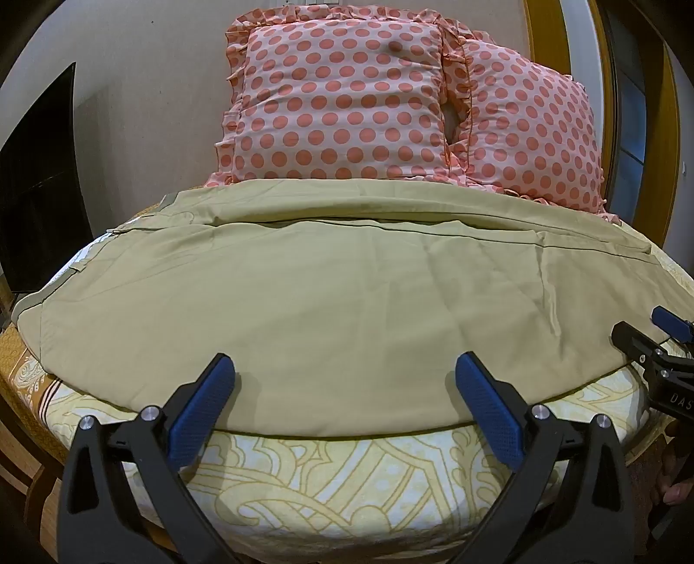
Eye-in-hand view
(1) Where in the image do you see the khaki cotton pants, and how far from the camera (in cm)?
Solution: (329, 277), 18.2 cm
